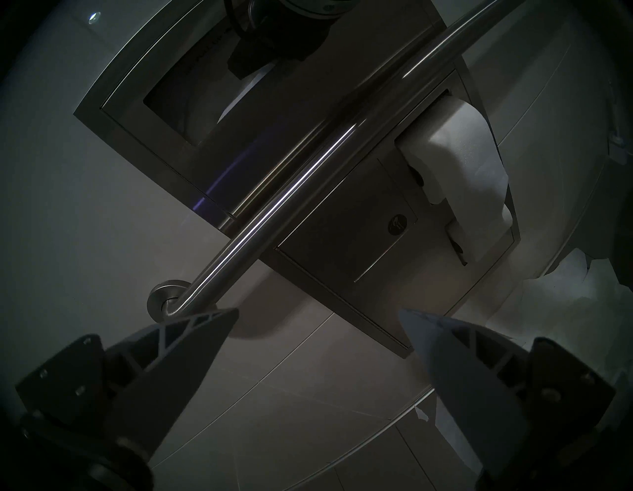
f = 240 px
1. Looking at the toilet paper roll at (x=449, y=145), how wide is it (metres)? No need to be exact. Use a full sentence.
Side to side, the width of the toilet paper roll at (x=449, y=145) is about 0.13m.
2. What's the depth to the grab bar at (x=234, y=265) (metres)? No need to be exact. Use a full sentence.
From the viewpoint of this photo, the grab bar at (x=234, y=265) is 0.27m away.
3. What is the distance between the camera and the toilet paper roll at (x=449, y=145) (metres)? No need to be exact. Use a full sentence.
Looking through the camera, the toilet paper roll at (x=449, y=145) is about 0.31m away.
